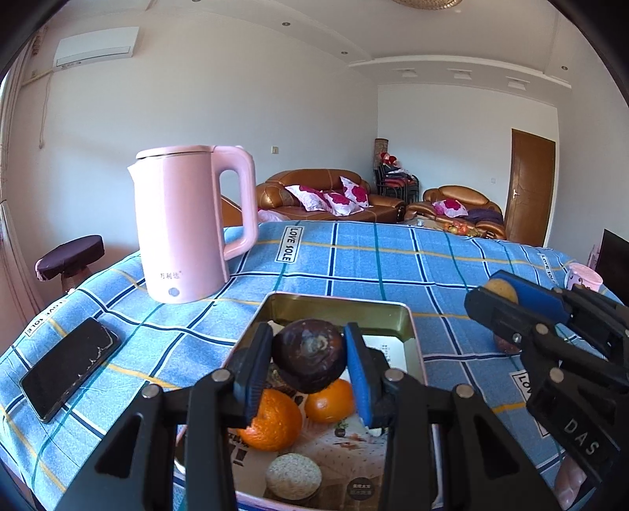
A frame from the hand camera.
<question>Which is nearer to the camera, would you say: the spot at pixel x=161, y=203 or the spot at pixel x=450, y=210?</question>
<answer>spot at pixel x=161, y=203</answer>
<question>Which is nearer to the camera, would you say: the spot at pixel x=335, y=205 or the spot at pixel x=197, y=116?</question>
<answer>spot at pixel x=197, y=116</answer>
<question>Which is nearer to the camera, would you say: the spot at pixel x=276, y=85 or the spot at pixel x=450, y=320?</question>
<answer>spot at pixel x=450, y=320</answer>
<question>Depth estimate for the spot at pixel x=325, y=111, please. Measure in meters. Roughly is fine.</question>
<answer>2.9</answer>
